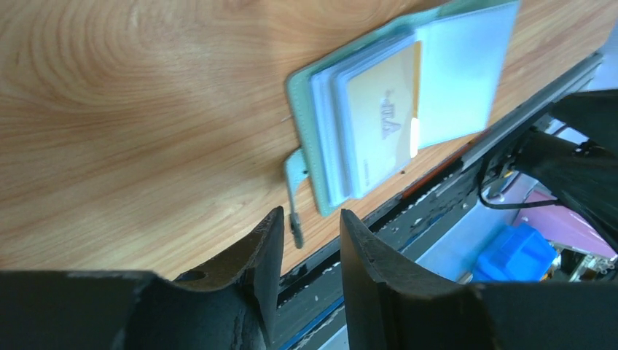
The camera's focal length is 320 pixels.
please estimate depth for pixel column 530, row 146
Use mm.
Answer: 421 mm.
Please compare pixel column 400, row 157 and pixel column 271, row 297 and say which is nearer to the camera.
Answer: Pixel column 271, row 297.
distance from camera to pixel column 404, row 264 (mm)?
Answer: 85 mm.
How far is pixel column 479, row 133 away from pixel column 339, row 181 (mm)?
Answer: 229 mm.
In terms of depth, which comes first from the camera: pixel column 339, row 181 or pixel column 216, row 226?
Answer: Pixel column 216, row 226.
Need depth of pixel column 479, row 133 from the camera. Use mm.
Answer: 345 mm.
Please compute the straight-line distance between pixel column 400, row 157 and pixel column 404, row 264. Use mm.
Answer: 142 mm.
